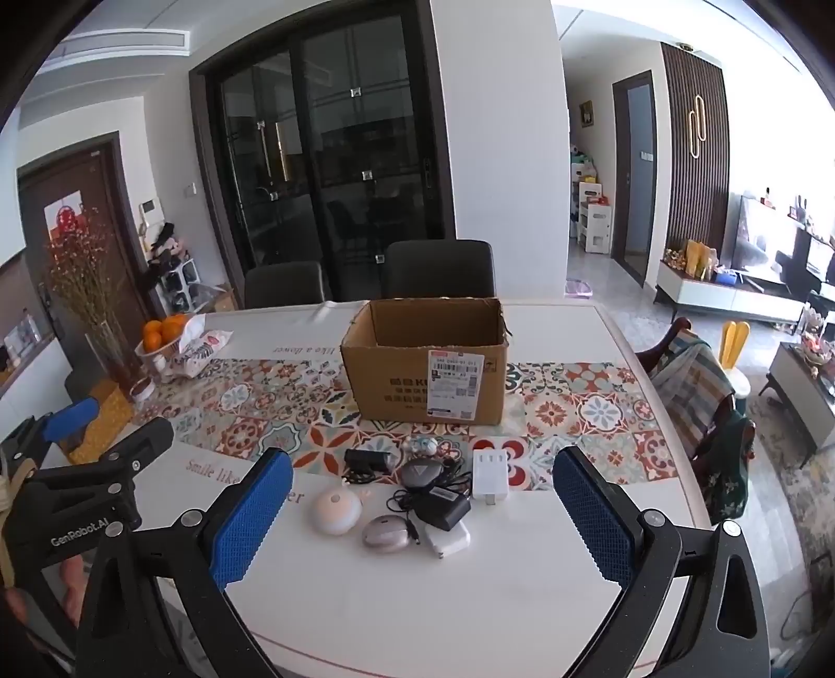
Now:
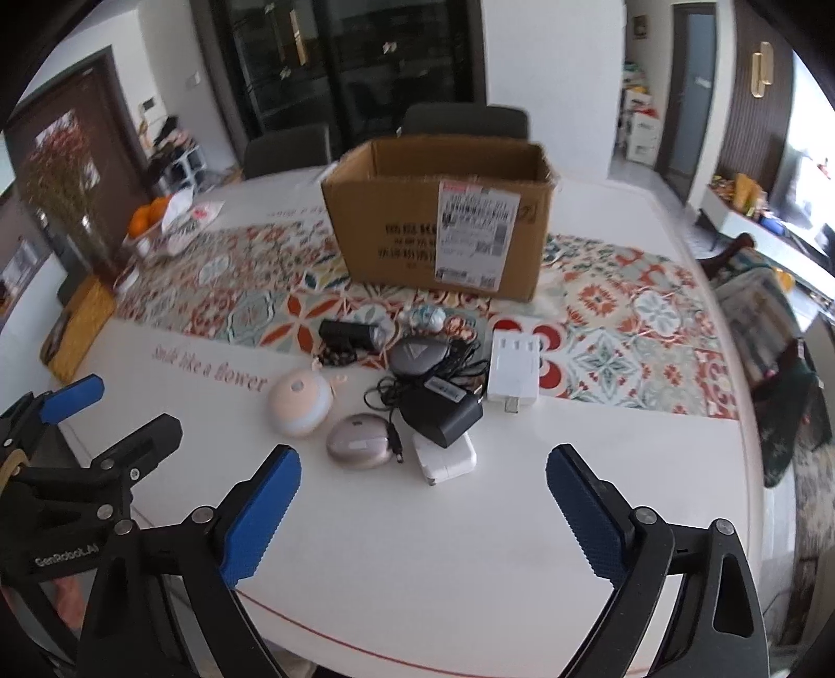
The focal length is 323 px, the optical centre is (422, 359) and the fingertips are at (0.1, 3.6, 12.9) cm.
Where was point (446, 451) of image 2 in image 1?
[449, 533]
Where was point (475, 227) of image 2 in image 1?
[455, 378]
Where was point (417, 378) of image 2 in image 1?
[423, 488]
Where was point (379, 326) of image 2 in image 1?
[390, 454]
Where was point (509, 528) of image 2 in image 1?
[499, 581]
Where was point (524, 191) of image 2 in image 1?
[487, 352]
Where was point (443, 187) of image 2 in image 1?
[431, 353]
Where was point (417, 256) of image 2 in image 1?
[414, 400]
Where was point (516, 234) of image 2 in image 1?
[484, 381]
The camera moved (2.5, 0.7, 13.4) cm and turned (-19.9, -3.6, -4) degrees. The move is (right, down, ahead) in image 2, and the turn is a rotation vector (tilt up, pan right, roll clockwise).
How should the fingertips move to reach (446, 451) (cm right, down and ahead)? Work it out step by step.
Same point in image 1: (449, 533)
Lens distortion: too large to triangulate
Depth ~ 24.6 cm
Right of the camera ~ 1.9 cm
Down from the camera ~ 7.2 cm
From the fingertips = (right, down, depth) - fingertips = (1.9, 7.2, 24.6) - (0.1, 3.6, 12.9) = (1.8, 3.6, 11.7) cm
Would the fingertips close on that exact spot? no
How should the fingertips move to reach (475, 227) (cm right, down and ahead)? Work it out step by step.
Same point in image 1: (455, 378)
Lens distortion: too large to triangulate
Depth ~ 29.5 cm
Right of the camera ~ 5.2 cm
Down from the camera ~ -13.0 cm
From the fingertips = (right, down, depth) - fingertips = (5.2, -13.0, 29.5) - (0.1, 3.6, 12.9) = (5.1, -16.6, 16.6) cm
Would the fingertips close on that exact spot? no
